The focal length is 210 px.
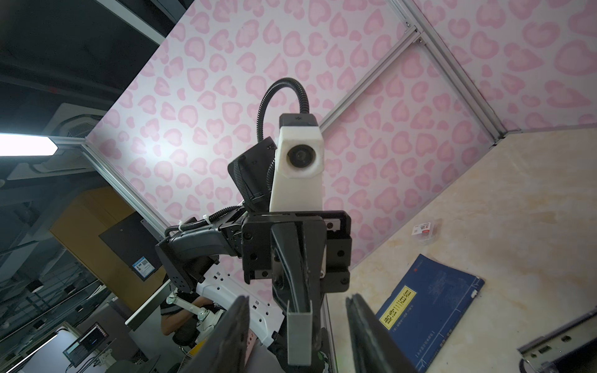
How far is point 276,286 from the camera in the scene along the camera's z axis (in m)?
0.175

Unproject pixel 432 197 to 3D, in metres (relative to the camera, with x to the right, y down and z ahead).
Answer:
(0.469, 0.035, 0.720)

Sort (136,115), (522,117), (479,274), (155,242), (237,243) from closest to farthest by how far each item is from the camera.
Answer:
1. (237,243)
2. (479,274)
3. (522,117)
4. (136,115)
5. (155,242)

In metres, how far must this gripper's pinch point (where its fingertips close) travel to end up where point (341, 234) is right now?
0.112

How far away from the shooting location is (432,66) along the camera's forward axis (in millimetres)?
655

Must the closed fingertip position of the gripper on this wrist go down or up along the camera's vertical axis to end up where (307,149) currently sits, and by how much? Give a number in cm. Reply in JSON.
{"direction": "up", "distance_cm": 7.6}

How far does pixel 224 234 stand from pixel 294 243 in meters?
0.195

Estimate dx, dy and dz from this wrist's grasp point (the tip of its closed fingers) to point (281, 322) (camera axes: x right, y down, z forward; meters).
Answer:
(-0.031, 0.218, 0.349)

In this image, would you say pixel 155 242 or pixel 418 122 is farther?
pixel 155 242

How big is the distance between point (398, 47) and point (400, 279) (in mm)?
616

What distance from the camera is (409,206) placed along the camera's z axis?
0.733 metres

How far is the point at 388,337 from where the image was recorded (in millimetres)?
68

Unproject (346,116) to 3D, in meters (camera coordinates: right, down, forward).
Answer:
(0.167, -0.220, 0.696)

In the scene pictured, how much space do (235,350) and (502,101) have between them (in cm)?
84.4

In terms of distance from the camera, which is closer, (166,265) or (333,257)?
(333,257)

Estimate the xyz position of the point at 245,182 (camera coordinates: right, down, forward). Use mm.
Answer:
(-63, -5, 258)

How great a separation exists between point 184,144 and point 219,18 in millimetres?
398

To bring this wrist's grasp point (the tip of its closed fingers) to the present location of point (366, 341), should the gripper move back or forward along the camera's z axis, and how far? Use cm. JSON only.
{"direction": "back", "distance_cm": 2.5}

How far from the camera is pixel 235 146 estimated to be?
0.726 meters

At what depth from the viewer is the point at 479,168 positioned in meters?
0.585

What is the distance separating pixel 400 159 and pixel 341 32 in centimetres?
42.9

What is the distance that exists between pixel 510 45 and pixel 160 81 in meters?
0.978

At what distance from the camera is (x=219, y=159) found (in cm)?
73.6

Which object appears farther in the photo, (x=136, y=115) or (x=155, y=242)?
(x=155, y=242)

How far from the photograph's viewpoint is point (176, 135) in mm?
728

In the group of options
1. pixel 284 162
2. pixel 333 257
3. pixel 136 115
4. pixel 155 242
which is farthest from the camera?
pixel 155 242

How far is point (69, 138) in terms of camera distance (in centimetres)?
66.8
